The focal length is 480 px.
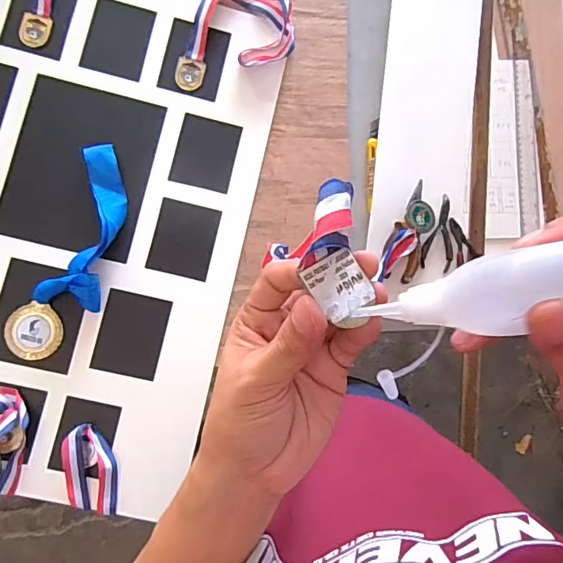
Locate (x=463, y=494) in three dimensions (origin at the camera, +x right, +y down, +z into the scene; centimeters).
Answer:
(12.6, 14.7, 33.5)

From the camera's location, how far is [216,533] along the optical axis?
270mm

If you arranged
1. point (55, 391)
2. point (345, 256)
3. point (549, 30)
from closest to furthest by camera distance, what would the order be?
point (345, 256), point (55, 391), point (549, 30)

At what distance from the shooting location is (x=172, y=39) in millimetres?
719

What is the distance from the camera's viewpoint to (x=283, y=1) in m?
0.722

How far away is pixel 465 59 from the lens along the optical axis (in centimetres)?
76.7

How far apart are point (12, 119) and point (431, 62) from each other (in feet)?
2.067

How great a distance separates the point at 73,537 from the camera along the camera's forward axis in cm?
131.7

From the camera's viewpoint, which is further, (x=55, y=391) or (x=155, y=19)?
(x=155, y=19)

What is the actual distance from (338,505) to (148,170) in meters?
0.521

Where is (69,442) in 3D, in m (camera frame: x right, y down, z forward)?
(-0.274, 0.209, 0.617)

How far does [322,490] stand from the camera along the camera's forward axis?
38.0 cm

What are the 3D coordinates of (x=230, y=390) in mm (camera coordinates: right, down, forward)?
(-26, 56, 248)

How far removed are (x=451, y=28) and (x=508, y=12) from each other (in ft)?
0.337

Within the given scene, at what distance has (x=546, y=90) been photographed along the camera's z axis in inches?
30.51

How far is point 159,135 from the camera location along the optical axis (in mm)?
701

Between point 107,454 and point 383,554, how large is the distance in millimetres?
454

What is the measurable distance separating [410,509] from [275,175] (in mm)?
507

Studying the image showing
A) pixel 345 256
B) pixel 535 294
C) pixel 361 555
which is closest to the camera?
pixel 535 294

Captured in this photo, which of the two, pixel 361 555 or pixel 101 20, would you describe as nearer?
pixel 361 555

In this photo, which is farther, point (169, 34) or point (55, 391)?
point (169, 34)

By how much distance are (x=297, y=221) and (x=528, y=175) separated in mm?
369

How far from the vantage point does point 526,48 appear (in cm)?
78.9
